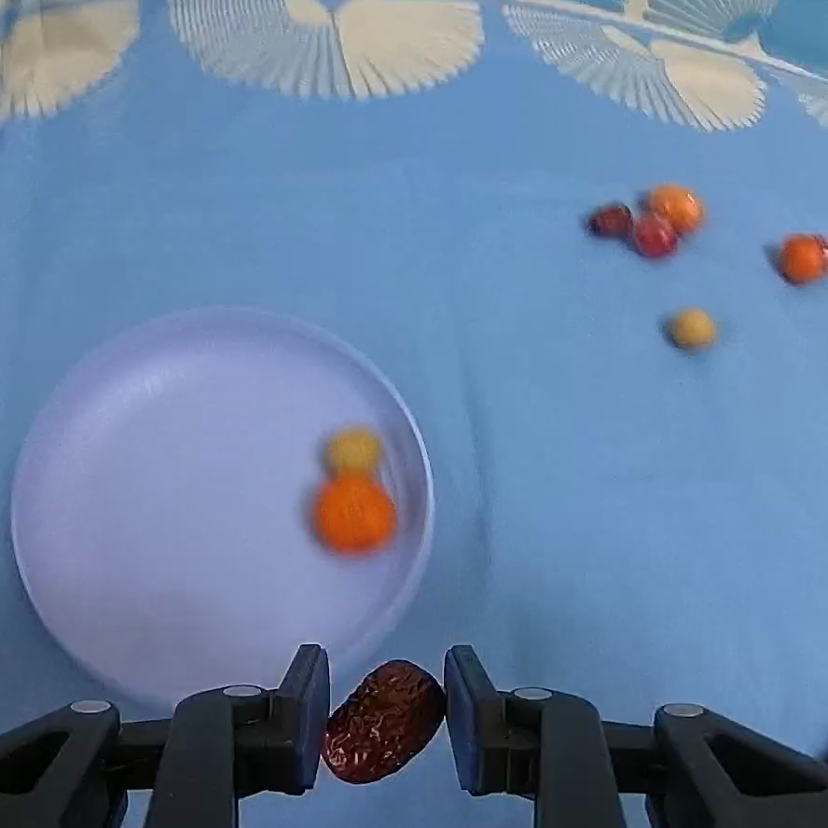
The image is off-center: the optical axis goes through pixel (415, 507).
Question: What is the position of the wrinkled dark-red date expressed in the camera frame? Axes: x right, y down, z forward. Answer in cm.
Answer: [0.0, 4.8, 14.6]

